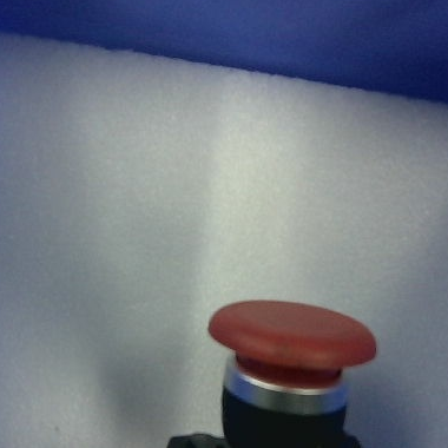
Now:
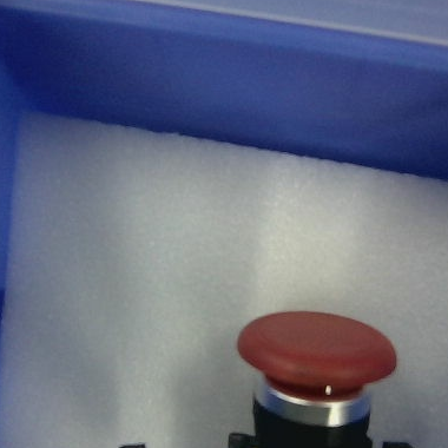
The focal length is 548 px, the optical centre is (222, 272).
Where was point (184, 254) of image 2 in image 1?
[140, 171]
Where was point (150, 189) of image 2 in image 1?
[105, 106]
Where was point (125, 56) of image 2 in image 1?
out of view
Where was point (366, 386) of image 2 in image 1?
moved
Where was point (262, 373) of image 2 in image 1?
moved
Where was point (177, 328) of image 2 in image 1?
[135, 245]
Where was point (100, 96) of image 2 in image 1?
[52, 9]
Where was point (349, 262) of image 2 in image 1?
[300, 177]
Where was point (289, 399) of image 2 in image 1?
moved
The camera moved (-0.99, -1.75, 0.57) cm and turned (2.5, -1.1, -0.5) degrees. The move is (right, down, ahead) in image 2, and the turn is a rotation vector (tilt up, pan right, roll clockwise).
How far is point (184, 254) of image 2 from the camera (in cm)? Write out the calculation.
Match in image 1: (140, 171)
Lens distortion: small
Corrected for the turn = (140, 171) rotated by (-2.5, 1.1, 0.5) degrees = (152, 195)
Disparity in y = 195 - 254 = -59 px
Pixels from centre = 195 - 272 = -77 px
Depth = (focal length × move down - pixels from centre × move ahead) / disparity = (548 × (-1.75) - (-77) × 0.57) / (-59) = (-959 - (-43.89)) / (-59) = -915.11 / (-59) = 15.5 cm
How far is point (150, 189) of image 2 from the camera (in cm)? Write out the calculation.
Match in image 1: (105, 106)
Lens distortion: small
Corrected for the turn = (105, 106) rotated by (-2.5, 1.1, 0.5) degrees = (119, 131)
Disparity in y = 131 - 189 = -58 px
Pixels from centre = 131 - 272 = -141 px
Depth = (focal length × move down - pixels from centre × move ahead) / disparity = (548 × (-1.75) - (-141) × 0.57) / (-58) = (-959 - (-80.37)) / (-58) = -878.63 / (-58) = 15.1 cm
